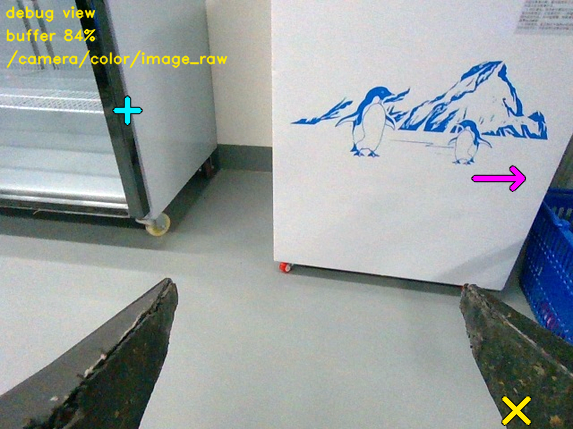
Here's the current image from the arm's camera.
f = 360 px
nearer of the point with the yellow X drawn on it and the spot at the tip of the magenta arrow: The point with the yellow X drawn on it
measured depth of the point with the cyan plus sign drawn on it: 73 cm
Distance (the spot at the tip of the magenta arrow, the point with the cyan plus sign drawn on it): 75 cm
